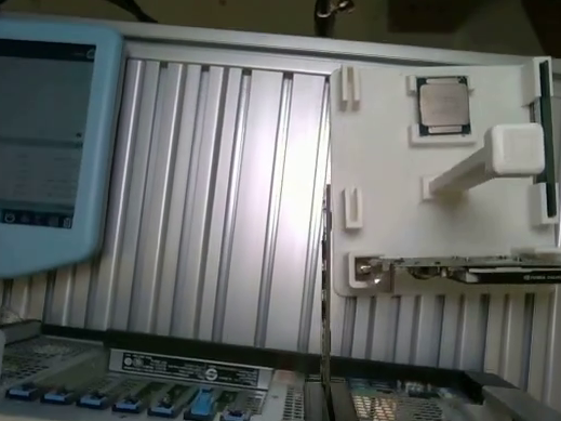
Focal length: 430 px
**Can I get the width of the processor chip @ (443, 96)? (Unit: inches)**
The true width of the processor chip @ (443, 96) is 1.7 in.

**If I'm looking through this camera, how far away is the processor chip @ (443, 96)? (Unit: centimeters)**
The processor chip @ (443, 96) appears at a camera distance of 37.4 cm.

